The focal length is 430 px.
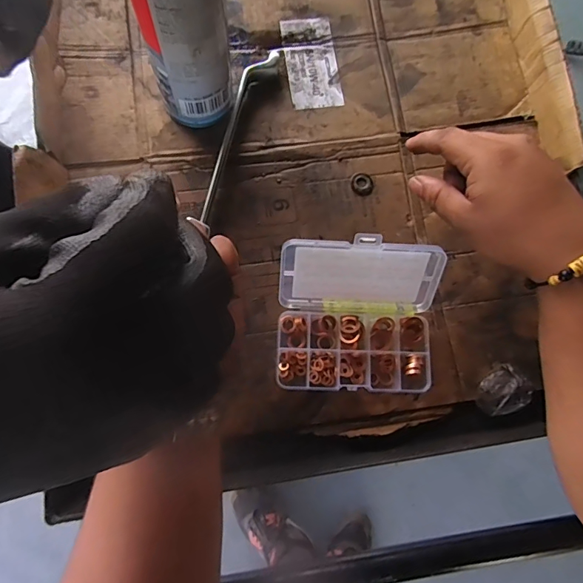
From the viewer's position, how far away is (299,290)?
361 mm

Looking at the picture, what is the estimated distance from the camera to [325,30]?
0.43 meters

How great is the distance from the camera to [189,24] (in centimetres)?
28.8

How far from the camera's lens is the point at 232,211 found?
389mm

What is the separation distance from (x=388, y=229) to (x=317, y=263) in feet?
0.32

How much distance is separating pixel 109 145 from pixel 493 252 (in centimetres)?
33.8

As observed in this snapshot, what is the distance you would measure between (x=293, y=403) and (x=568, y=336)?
0.21m

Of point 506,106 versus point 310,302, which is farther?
point 506,106

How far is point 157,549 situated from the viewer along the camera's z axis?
0.835 feet

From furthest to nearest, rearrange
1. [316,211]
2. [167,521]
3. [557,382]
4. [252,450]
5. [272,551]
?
[272,551], [316,211], [252,450], [557,382], [167,521]

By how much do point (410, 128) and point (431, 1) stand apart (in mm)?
144

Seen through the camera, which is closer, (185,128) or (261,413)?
(261,413)

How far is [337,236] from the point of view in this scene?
394mm

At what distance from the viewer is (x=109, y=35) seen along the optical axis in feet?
1.35

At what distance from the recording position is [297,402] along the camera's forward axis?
36.7 centimetres

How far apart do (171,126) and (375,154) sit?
7.57 inches

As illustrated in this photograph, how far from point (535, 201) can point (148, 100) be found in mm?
338

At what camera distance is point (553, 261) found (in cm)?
27.3

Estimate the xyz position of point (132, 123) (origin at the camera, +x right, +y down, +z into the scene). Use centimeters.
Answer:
(-14.7, -15.5, 39.7)

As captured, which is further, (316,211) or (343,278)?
(316,211)

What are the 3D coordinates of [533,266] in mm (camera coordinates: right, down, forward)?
(160, -16, 284)

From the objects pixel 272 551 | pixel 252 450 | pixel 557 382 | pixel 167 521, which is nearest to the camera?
pixel 167 521

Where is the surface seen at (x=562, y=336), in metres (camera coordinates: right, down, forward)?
(0.182, 0.030, 0.288)
